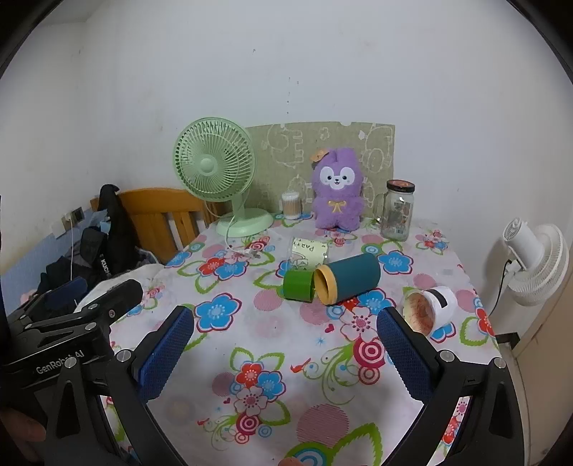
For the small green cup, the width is 0.051 m.
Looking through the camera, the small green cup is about 0.345 m away.
